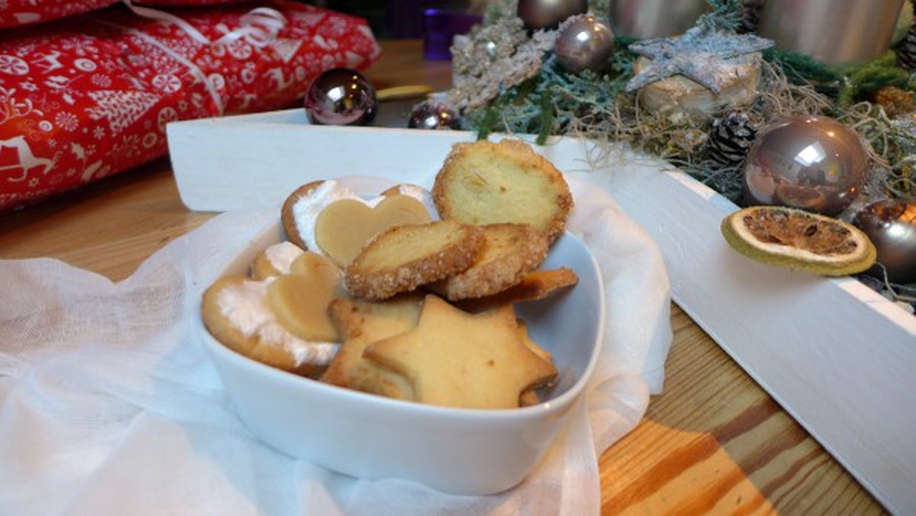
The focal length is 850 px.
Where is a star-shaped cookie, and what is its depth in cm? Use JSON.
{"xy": [464, 357], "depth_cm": 29.3}
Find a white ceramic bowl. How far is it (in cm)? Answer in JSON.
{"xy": [414, 423], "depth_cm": 26.5}
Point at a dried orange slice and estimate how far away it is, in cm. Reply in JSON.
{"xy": [799, 240], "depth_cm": 34.4}
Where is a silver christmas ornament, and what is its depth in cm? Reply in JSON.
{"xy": [806, 165], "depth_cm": 36.1}
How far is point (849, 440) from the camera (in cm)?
32.8
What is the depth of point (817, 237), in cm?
34.6
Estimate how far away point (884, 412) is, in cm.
31.2
